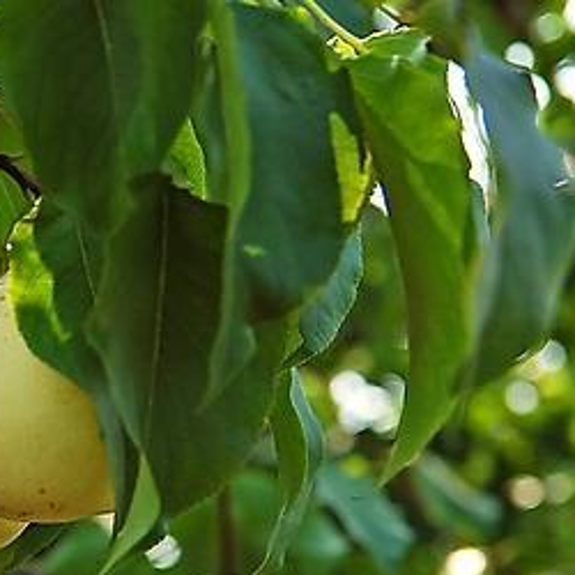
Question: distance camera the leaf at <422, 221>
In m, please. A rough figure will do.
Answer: 0.96m.

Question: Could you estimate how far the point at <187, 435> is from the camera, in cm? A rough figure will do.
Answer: Roughly 95cm from the viewpoint.

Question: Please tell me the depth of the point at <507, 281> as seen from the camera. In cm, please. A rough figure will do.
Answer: It's roughly 83cm from the lens.

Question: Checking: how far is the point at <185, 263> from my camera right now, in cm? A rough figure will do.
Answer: Estimated at 95cm.

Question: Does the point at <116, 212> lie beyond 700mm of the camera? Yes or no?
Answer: Yes

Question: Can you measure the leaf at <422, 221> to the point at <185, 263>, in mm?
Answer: 69mm

